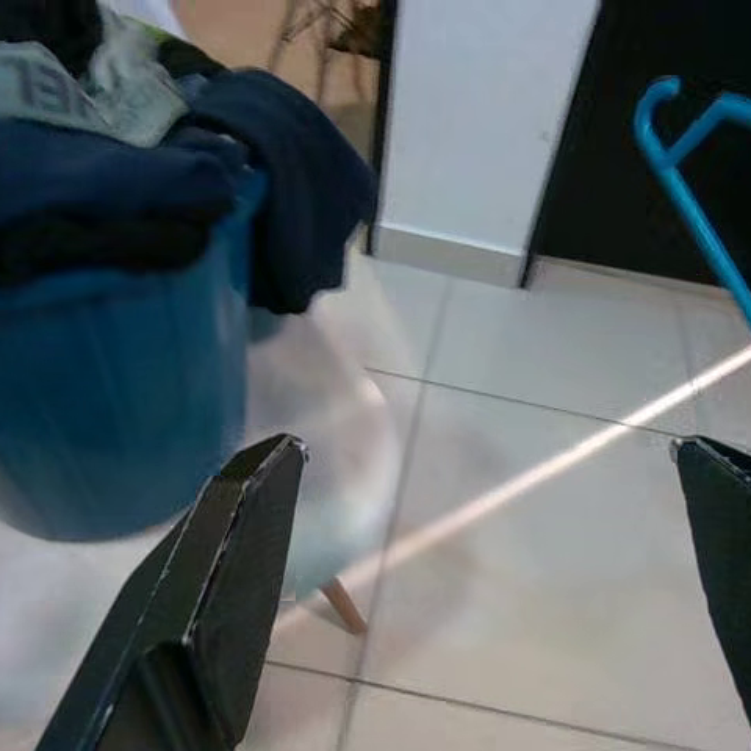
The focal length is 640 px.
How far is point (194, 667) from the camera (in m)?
0.07
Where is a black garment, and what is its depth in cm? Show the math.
Location: (323, 186)
Opposite edges: (246, 71), (332, 286)
Span in the image = √((332 - 246)² + (286 - 71)²) = 232 px
Actual span ≈ 15.5 cm
Depth = focal length × actual span / span in the image = 640 × 15.5 / 232 = 42.8 cm
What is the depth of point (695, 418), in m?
1.23
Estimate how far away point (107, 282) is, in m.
0.28
